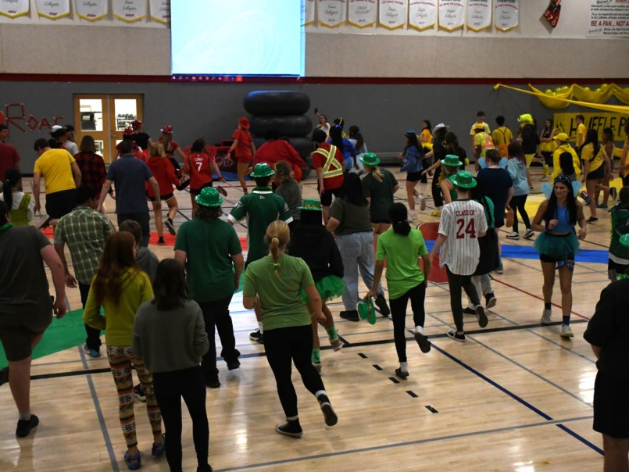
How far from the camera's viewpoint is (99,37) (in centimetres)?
1906

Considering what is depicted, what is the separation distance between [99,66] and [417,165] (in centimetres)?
996

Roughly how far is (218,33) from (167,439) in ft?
56.0

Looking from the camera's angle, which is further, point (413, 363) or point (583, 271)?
point (583, 271)

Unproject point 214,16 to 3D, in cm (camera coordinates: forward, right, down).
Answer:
(1989, -271, -595)

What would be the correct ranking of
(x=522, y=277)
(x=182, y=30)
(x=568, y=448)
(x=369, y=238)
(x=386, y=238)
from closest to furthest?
1. (x=568, y=448)
2. (x=386, y=238)
3. (x=369, y=238)
4. (x=522, y=277)
5. (x=182, y=30)

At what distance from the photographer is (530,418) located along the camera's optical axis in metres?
5.76

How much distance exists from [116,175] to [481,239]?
14.0ft

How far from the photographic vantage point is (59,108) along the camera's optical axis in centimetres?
1916

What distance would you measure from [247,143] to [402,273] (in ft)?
32.7

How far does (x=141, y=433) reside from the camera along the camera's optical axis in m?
5.39

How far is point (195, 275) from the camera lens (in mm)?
5763

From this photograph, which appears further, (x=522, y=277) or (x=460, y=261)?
(x=522, y=277)

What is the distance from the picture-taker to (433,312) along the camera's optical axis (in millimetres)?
8397

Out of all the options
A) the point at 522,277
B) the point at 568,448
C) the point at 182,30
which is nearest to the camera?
the point at 568,448

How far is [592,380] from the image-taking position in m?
6.51

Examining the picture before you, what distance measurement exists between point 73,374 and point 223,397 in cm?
145

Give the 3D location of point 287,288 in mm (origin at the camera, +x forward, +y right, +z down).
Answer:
(5075, -183, 363)

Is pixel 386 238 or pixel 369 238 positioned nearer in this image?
pixel 386 238

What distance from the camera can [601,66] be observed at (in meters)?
24.2

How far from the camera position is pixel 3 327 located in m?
4.98

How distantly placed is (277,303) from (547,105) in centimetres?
2086

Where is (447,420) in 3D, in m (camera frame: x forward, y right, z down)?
(5.72, 1.02, 1.42)
